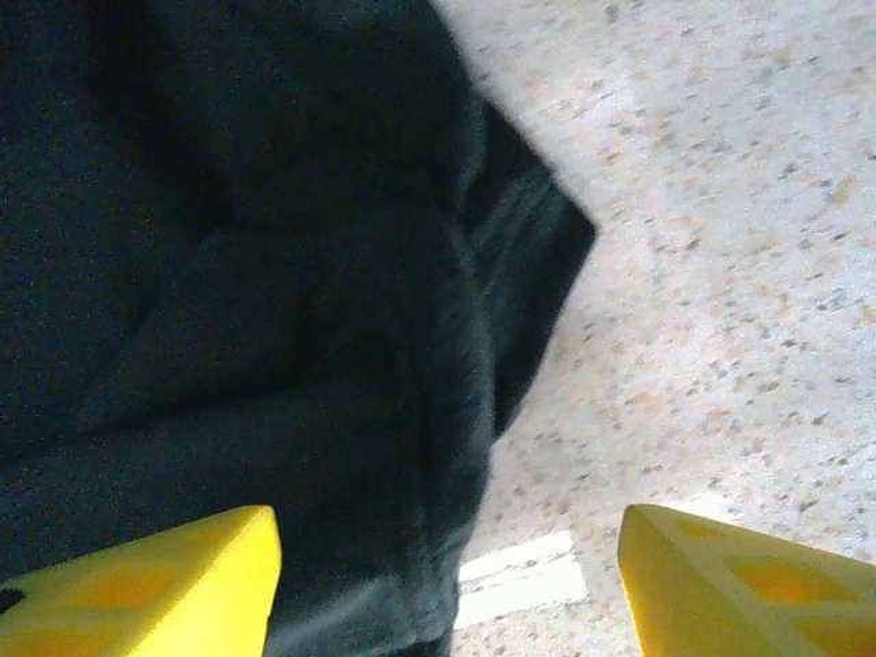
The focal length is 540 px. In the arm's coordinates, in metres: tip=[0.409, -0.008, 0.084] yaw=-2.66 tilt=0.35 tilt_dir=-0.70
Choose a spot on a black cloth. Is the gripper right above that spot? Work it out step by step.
Black cloth: at (290, 263)
Going straight down, the gripper lands at: (466, 462)
Offset right in the picture ≈ -0.050 m
Offset up in the picture ≈ 0.047 m
Picture right, in the arm's axes = (cos(yaw), sin(yaw)) = (cos(-2.66), sin(-2.66)) = (-0.886, -0.463)
Picture up, in the arm's axes = (-sin(yaw), cos(yaw)) = (0.463, -0.886)
Move = offset right × picture right + offset up × picture up = -0.050 × (-0.886, -0.463) + 0.047 × (0.463, -0.886) = (0.066, -0.018) m
Goal = tip + move = (0.409, -0.008) + (0.066, -0.018) = (0.475, -0.026) m
Length of the move = √(0.066² + (-0.018)²) = 0.068 m
Lined up (within 0.02 m)? 0.068 ≥ 0.02, so no
